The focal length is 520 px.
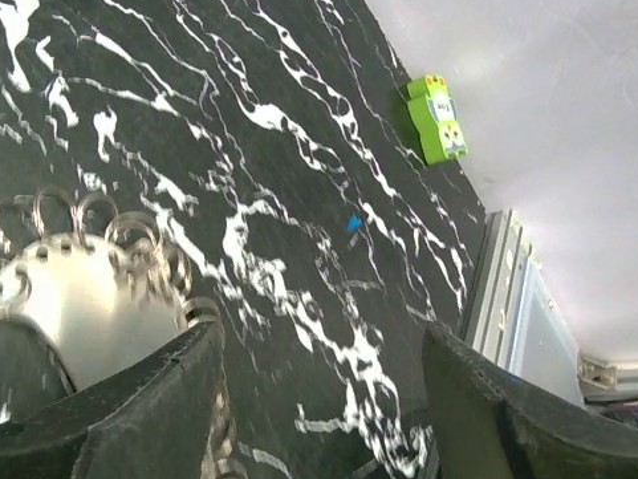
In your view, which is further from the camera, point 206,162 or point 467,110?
point 467,110

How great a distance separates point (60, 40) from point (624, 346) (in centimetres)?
68.3

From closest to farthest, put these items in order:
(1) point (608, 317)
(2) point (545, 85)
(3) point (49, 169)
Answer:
(3) point (49, 169) < (2) point (545, 85) < (1) point (608, 317)

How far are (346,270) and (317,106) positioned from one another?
0.352ft

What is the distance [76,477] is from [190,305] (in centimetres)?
17.2

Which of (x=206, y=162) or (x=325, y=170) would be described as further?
(x=325, y=170)

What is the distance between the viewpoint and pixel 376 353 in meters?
0.333

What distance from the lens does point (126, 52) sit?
24.1cm

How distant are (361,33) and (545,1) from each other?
0.141m

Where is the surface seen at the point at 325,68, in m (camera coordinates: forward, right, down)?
(0.360, 0.005, -0.115)

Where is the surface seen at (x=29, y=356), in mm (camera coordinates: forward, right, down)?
(180, -102, 41)

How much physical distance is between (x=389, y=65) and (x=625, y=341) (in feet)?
1.534

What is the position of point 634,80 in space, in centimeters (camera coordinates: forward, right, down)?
(41.4, 25.1, -12.7)

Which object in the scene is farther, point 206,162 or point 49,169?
point 206,162

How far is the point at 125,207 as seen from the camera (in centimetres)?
22.2

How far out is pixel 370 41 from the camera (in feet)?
1.355

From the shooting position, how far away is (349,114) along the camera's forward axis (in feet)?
1.211

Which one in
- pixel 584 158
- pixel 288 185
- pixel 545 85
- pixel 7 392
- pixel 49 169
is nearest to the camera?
pixel 7 392

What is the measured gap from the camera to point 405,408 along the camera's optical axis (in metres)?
0.343

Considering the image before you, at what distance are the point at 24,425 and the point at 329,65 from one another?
0.327 m

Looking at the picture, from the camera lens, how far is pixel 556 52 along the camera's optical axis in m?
0.422

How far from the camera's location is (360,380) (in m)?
0.314

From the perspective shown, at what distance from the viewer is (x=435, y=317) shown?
40.0cm
